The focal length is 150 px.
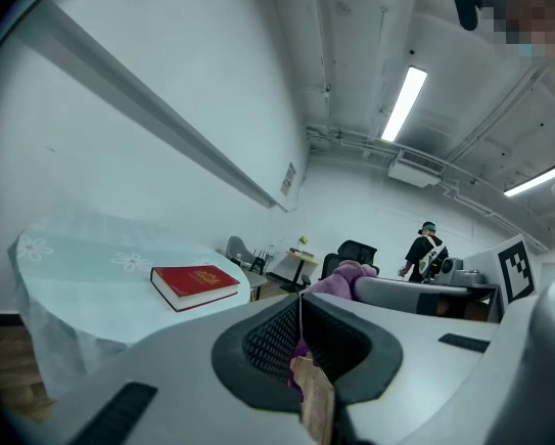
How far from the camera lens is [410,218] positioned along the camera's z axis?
2485 millimetres

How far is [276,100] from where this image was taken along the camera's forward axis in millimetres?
1558

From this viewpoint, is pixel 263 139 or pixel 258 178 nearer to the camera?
pixel 263 139

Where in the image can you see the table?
(81,265)

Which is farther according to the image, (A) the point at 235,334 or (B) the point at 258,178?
(B) the point at 258,178

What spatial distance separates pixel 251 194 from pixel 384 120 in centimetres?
230.4

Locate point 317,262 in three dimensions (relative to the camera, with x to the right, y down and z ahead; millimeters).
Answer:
(696, 713, 2625)

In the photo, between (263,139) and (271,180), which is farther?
(271,180)

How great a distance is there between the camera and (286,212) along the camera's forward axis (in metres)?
3.22

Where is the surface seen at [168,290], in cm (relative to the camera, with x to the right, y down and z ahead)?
(-30.4, 18.5, 36.9)

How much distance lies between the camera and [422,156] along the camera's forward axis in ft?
5.91

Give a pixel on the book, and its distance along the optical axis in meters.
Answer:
[194, 284], 0.439 meters

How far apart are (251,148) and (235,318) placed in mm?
1684

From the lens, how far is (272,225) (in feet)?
9.67

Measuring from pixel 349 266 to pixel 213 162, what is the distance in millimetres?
1490

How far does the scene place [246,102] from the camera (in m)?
1.20

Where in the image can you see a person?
(426, 250)

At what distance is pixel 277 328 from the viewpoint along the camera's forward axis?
75 millimetres

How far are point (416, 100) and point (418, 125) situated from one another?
36.09 inches

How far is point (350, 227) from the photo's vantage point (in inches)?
112.13
